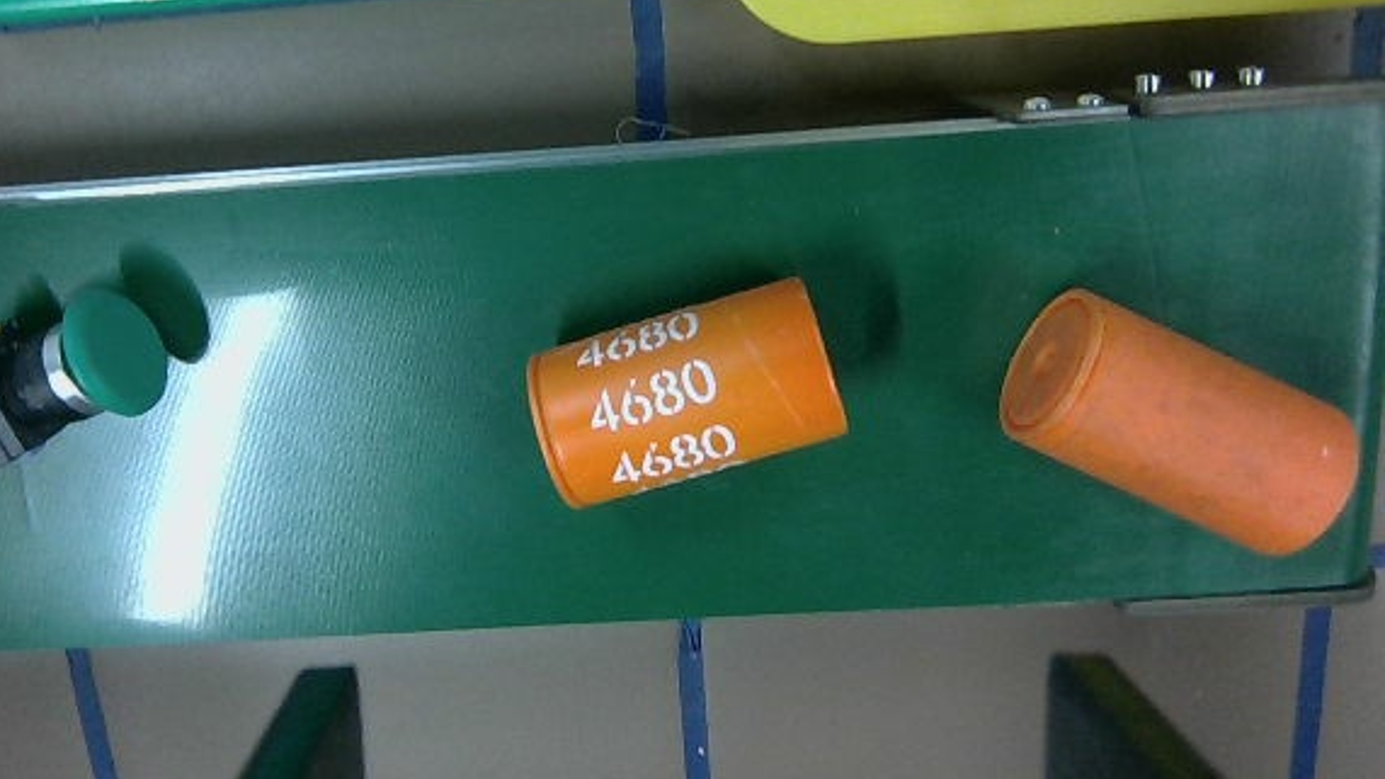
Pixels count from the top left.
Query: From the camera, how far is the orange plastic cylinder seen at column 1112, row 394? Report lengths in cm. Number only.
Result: 29.8
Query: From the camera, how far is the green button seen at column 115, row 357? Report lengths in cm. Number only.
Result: 32.6
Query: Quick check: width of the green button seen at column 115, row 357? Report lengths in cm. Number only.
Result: 3.7
